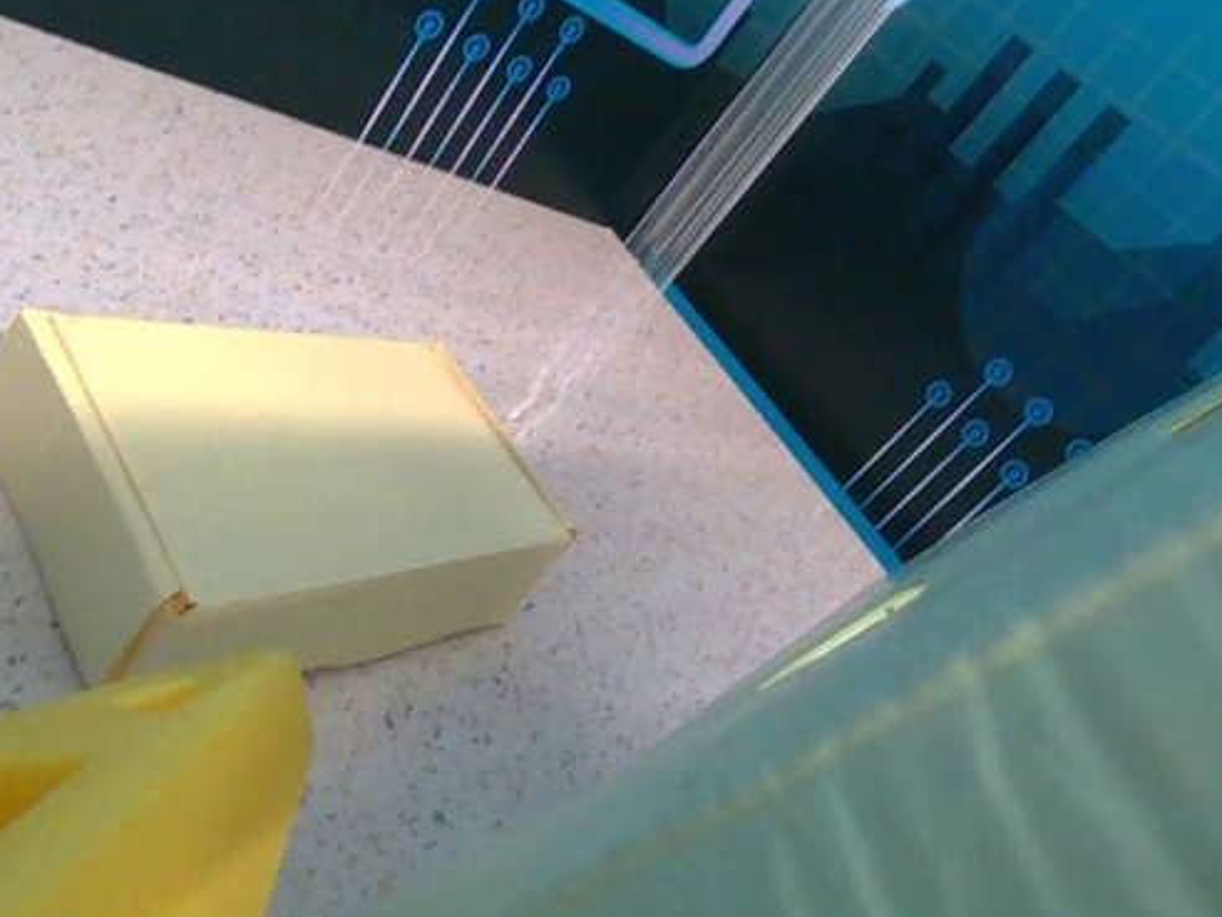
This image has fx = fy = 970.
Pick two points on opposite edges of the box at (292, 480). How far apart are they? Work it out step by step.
Real size ~ 15.6 cm
Edges: (9, 500), (525, 465)
Size in the image = sqrt((525 - 9)**2 + (500 - 465)**2) = 517 px
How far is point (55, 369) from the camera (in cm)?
24.9
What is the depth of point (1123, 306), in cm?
59.3
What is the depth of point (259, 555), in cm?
24.4
